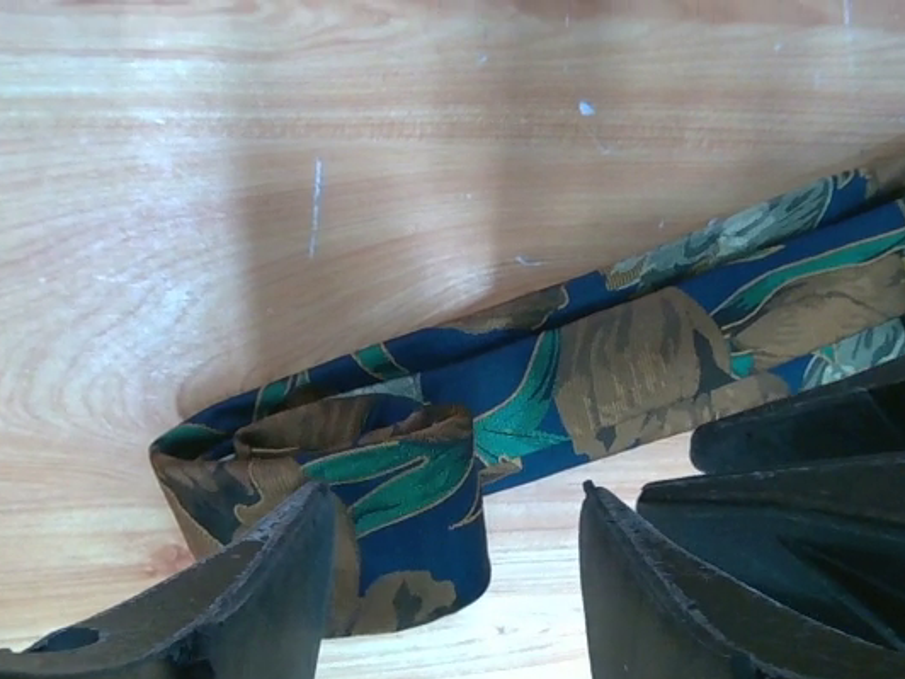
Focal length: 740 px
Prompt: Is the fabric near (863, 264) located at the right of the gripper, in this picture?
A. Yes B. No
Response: A.

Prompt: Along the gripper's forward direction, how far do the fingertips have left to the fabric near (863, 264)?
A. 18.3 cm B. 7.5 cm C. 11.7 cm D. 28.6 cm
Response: B.

